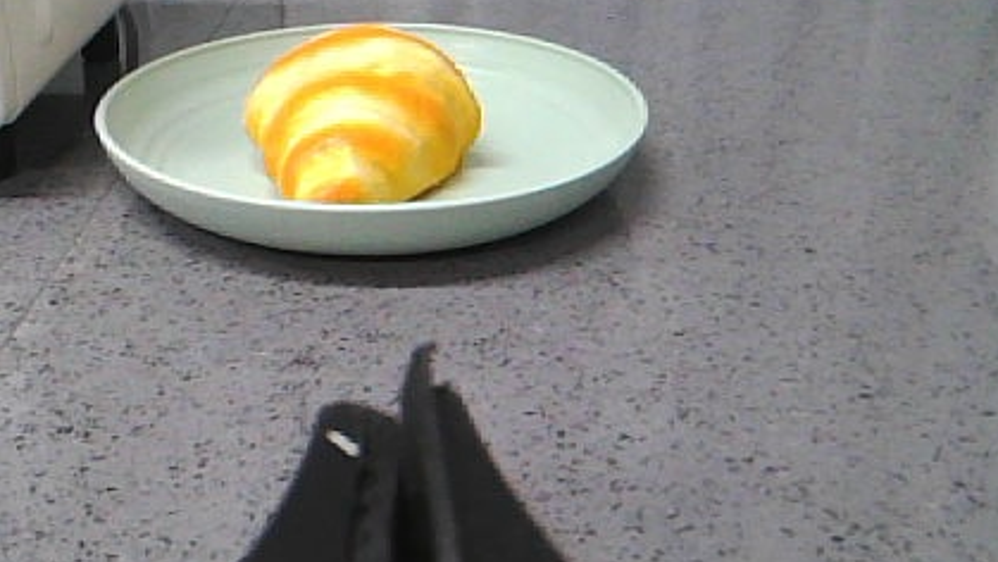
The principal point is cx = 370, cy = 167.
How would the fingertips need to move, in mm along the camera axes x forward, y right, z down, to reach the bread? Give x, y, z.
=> 264, -6, -50
